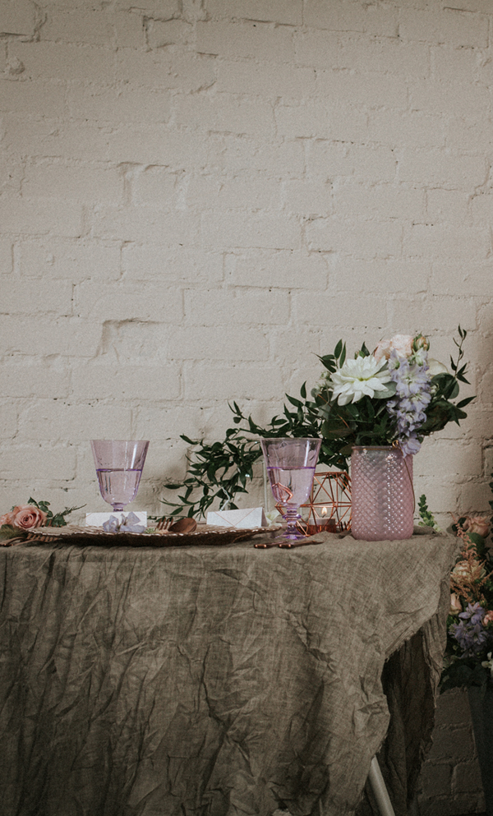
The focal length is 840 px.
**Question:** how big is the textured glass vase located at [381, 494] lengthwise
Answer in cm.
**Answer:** Roughly 14 cm.

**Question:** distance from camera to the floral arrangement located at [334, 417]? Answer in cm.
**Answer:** Looks like 129 cm.

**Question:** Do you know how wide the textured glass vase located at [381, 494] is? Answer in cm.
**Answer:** Around 9 cm, I'd say.

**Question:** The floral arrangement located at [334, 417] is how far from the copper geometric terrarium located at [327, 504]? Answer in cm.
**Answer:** Close to 18 cm.

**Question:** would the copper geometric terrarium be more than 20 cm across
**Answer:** no

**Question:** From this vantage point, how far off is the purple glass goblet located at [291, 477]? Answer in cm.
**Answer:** Around 123 cm.

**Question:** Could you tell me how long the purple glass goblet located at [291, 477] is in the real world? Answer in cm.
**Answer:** Probably 16 cm.

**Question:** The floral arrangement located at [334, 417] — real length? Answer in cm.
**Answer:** Around 50 cm long.

